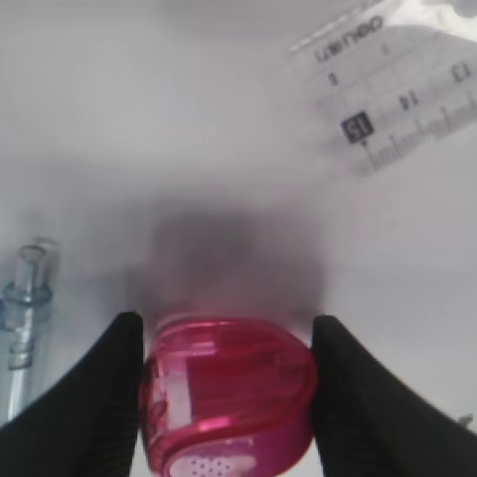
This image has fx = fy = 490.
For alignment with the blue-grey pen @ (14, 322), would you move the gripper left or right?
Left
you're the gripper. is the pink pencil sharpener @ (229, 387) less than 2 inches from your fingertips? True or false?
True
